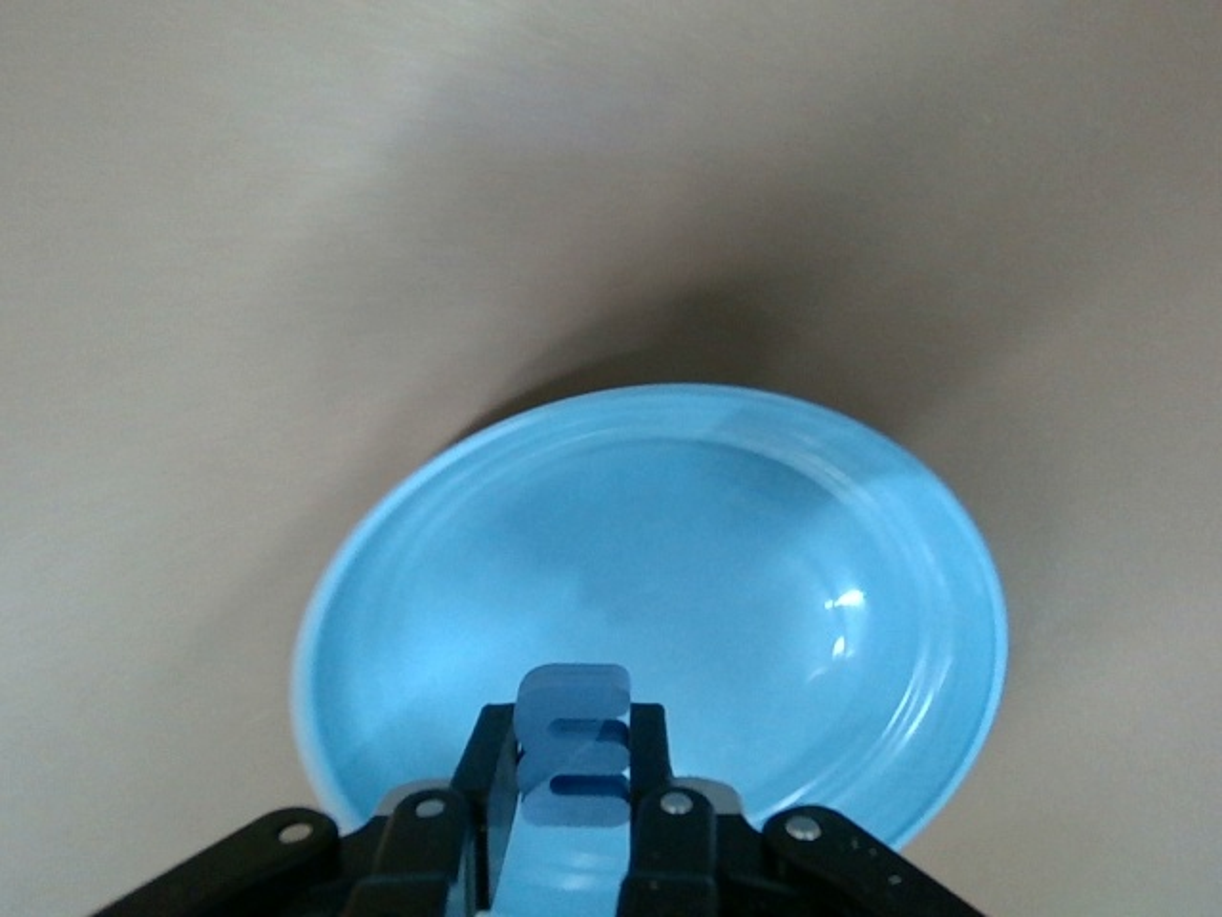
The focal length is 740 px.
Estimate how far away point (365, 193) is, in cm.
17.2
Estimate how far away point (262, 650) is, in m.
0.220
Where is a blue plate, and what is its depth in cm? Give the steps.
Pixel: (791, 587)
Endpoints: (313, 598), (1004, 622)
Apparent size = √((1004 - 313)² + (622 - 598)²) = 691 px
Physical size ≈ 18.2 cm
Depth = focal length × physical size / apparent size = 740 × 18.2 / 691 = 19.5 cm
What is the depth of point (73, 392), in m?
0.185
